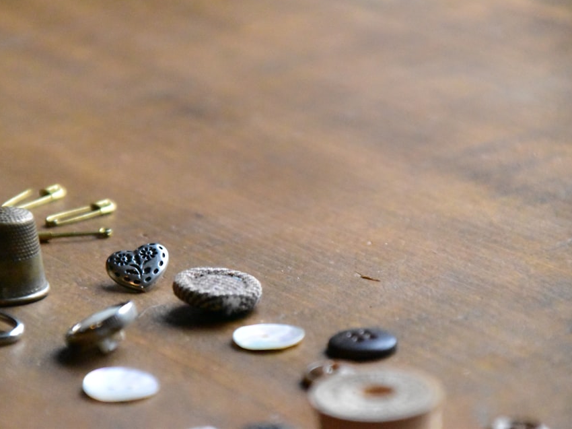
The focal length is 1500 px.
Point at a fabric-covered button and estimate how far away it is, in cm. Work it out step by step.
Location: (218, 289)
Opposite edges: (173, 283), (261, 295)
Size in pixels = sqrt((261 - 173)^2 + (295 - 283)^2) = 89 px
True size: about 2.0 cm
Distance from the camera = focal length * true size / size in pixels = 1500 * 2.0 / 89 = 33.7 cm
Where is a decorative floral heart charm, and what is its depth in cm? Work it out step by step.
Location: (138, 266)
Opposite edges: (108, 274), (167, 258)
Size in pixels = sqrt((167 - 108)^2 + (274 - 258)^2) = 61 px
True size: about 1.5 cm
Distance from the camera = focal length * true size / size in pixels = 1500 * 1.5 / 61 = 36.9 cm
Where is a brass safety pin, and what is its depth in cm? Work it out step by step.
Location: (81, 213)
Opposite edges: (44, 222), (115, 204)
Size in pixels = sqrt((115 - 44)^2 + (222 - 204)^2) = 73 px
True size: about 2.0 cm
Distance from the camera = focal length * true size / size in pixels = 1500 * 2.0 / 73 = 41.1 cm
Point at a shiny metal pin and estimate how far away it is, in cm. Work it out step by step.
Location: (75, 234)
Opposite edges: (38, 236), (112, 232)
Size in pixels = sqrt((112 - 38)^2 + (236 - 232)^2) = 74 px
True size: about 1.9 cm
Distance from the camera = focal length * true size / size in pixels = 1500 * 1.9 / 74 = 38.5 cm
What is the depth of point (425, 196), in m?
0.41
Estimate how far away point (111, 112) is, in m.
0.50
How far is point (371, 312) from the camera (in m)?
0.35
